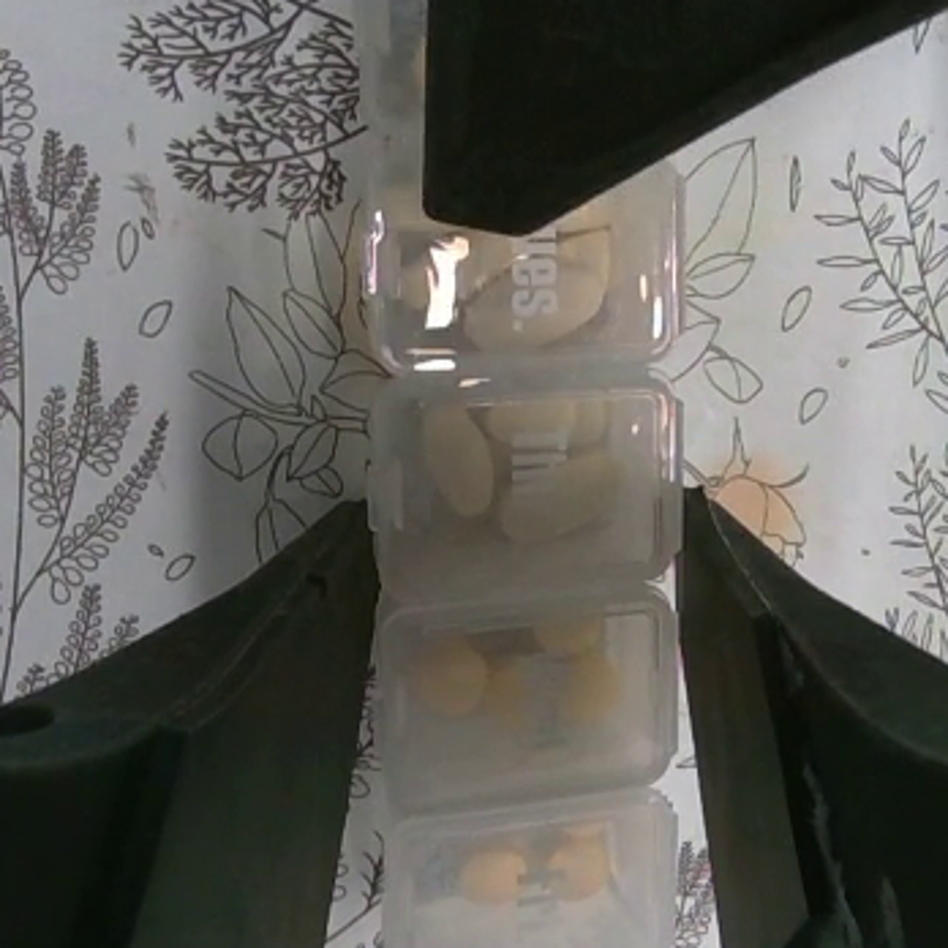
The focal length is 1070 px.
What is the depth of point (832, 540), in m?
0.172
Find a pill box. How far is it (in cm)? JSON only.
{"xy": [543, 897], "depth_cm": 14.5}
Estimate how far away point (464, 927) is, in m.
0.142
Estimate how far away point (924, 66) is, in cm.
16.4
